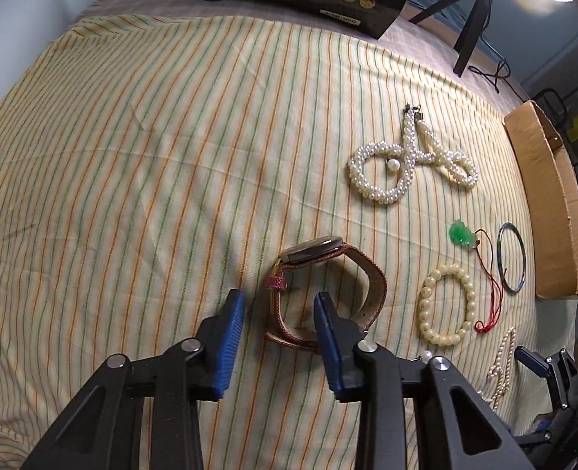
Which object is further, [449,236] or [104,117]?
[449,236]

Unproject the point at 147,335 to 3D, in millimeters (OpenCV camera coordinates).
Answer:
(-72, 52, 107)

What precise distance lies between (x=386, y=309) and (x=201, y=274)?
4.25 inches

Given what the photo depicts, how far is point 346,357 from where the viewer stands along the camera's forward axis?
74mm

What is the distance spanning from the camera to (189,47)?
14.9 cm

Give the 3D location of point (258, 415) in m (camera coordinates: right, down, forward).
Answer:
(-0.015, 0.098, 0.111)

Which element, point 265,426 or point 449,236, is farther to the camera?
point 449,236

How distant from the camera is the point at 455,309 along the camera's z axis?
0.15m

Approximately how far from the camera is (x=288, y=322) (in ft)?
0.41

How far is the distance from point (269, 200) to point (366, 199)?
61 millimetres

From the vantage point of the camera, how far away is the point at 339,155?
15.4 centimetres

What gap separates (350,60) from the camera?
181 millimetres

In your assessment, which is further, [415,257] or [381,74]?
[381,74]

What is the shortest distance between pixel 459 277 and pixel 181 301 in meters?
0.19

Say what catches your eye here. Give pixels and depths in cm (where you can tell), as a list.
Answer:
- watch (327, 286)
- striped cloth (133, 160): 12.3 cm

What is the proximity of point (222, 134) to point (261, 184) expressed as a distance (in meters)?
0.04

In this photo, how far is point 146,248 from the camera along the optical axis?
116 millimetres

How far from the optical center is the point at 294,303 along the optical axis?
128 millimetres
